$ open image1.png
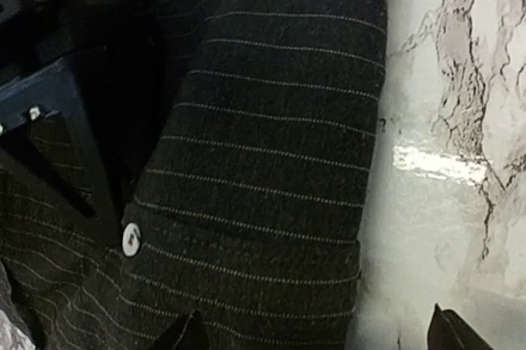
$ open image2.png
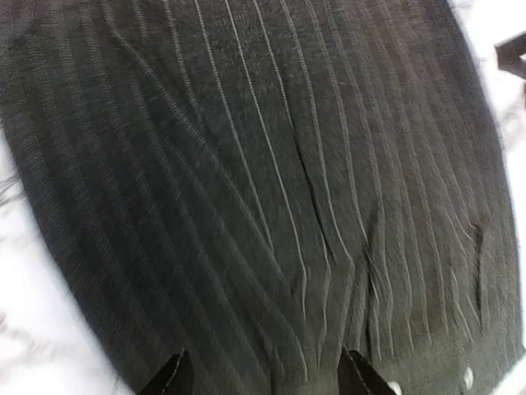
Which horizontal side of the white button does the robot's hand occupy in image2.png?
left
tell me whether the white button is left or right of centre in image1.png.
left
